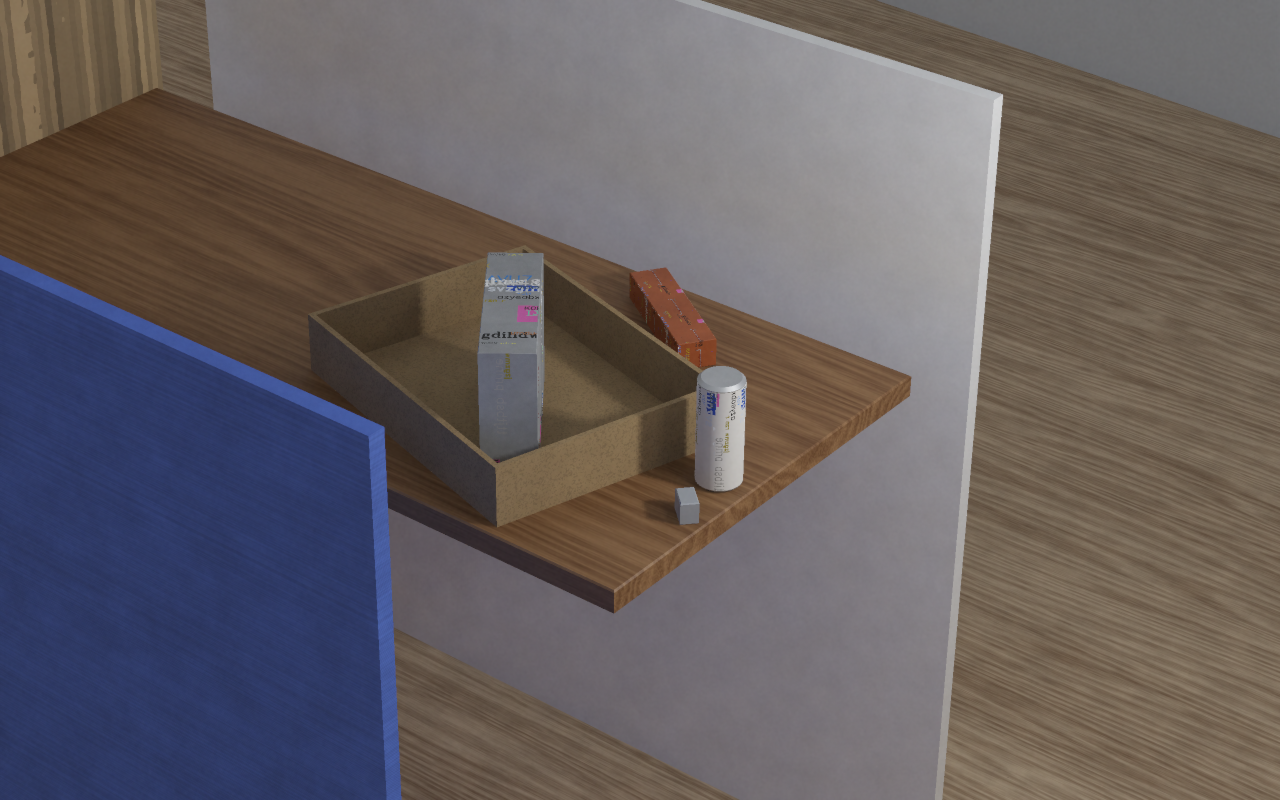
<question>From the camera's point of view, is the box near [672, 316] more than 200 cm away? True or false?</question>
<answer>true</answer>
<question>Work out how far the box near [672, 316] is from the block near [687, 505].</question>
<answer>I'd say 39 cm.</answer>
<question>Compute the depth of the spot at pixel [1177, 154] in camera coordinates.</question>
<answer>Its depth is about 568 cm.</answer>
